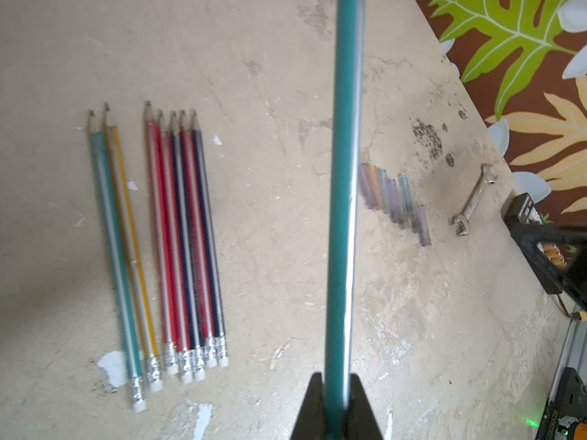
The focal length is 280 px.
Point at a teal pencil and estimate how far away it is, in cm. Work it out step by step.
Pixel: (97, 139)
Edges: (93, 113), (142, 410)
Size in the image = √((142 − 93)² + (410 − 113)²) = 301 px
Physical size ≈ 18.9 cm
Depth = focal length × physical size ÷ size in the image = 280 × 18.9 ÷ 301 = 17.6 cm
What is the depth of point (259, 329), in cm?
21.8
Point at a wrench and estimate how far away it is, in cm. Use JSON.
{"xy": [488, 178], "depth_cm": 42.6}
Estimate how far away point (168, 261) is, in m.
0.195
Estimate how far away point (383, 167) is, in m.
0.325
